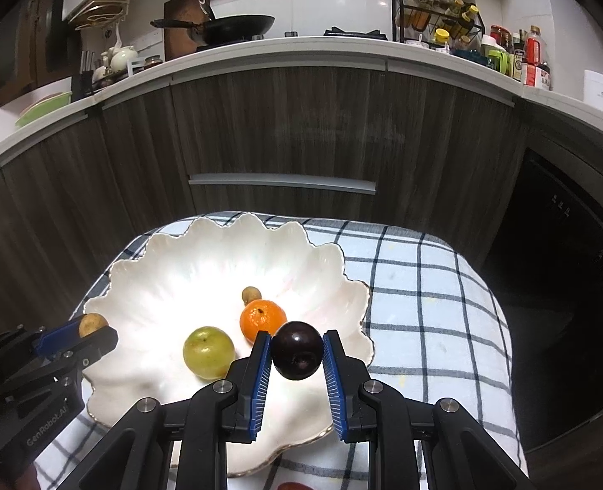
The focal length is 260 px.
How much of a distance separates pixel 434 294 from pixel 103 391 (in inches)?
14.56

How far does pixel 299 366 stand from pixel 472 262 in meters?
0.851

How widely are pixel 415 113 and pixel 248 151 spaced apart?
45.5 centimetres

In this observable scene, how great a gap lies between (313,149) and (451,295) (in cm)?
50.4

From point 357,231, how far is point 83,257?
3.054 ft

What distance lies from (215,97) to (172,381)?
672 mm

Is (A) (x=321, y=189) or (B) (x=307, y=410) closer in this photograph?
(B) (x=307, y=410)

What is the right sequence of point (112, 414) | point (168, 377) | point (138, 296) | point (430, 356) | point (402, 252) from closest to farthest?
point (112, 414) → point (168, 377) → point (430, 356) → point (138, 296) → point (402, 252)

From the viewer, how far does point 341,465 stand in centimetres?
14.7

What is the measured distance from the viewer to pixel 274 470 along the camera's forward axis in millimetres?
145

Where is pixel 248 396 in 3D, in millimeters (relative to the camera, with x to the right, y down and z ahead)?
(-17, 47, 70)

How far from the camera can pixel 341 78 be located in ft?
1.692

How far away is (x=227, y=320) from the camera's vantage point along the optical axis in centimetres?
26.4

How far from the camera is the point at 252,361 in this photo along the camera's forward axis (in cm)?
8.8

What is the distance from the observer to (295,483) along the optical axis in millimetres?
130

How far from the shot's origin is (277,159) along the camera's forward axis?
683mm

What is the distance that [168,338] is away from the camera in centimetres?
23.9

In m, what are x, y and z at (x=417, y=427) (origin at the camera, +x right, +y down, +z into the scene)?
(0.036, 0.054, 0.057)

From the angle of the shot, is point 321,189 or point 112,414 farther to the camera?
point 321,189

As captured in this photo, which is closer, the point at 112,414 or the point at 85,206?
the point at 112,414

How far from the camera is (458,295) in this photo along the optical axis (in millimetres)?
280

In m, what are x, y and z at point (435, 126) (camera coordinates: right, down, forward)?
(0.330, -0.302, 0.530)

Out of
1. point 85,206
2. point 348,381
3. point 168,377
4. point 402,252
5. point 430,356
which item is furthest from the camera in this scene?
point 85,206
